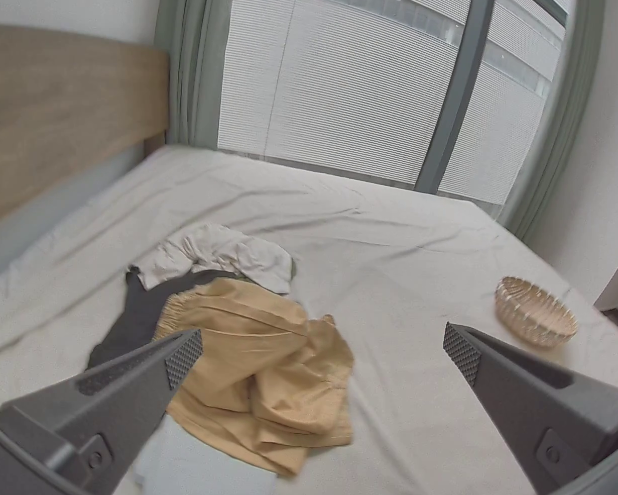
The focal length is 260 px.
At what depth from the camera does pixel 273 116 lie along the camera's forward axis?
4.310 feet

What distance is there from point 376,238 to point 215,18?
47.15 inches

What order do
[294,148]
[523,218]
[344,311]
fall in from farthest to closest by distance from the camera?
[523,218] → [294,148] → [344,311]

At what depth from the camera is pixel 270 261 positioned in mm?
626

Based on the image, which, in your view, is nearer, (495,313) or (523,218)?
(495,313)

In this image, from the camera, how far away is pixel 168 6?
80.9 cm

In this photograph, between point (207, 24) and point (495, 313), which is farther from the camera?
point (207, 24)

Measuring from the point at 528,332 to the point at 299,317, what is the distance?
0.599 metres

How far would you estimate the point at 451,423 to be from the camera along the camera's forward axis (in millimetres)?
392

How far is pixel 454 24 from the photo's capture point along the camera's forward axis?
1.070 metres

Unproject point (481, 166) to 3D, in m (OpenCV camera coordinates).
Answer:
(1.186, -0.519, 1.505)

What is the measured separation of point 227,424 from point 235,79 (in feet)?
4.742

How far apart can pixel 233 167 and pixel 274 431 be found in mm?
1054

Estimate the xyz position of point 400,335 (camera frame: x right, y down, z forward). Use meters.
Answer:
(0.198, 0.198, 0.553)

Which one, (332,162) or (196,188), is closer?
(196,188)

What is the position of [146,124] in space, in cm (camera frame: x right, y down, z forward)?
(-71.3, -50.3, 93.2)

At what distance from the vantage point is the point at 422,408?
0.416m

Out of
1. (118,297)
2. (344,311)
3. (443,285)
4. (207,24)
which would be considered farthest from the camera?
(207,24)

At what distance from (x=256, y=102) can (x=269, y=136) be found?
0.673ft

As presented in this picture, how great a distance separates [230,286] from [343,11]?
4.851 ft

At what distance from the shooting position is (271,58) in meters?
1.140

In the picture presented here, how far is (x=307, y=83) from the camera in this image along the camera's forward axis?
1232 millimetres

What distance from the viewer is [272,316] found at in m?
0.363
